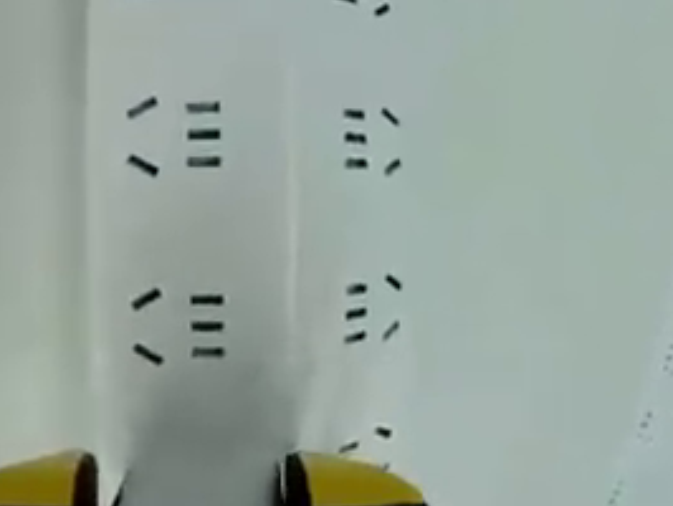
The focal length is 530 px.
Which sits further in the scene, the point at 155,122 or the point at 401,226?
the point at 401,226

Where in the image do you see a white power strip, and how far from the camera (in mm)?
[241, 132], 121 mm

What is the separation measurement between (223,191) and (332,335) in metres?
0.046

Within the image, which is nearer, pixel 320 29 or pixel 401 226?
pixel 320 29

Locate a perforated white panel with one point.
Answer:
(317, 54)

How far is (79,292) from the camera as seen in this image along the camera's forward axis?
13.9 centimetres

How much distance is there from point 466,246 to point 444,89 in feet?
0.187

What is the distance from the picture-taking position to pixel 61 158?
13.3 cm

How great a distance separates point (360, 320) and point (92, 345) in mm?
77

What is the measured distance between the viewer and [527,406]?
22.6 centimetres

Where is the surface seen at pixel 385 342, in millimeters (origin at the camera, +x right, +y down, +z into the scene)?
(15, 25, 150)

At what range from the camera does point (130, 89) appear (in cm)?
11.4

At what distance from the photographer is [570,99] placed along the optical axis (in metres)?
0.224

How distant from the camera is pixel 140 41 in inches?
4.46

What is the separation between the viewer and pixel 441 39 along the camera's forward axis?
0.184 metres

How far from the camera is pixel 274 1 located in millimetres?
122

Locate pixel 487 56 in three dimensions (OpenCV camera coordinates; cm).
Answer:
(6.3, -7.5, 19.8)

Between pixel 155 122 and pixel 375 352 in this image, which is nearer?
pixel 155 122

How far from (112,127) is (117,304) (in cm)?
4.3
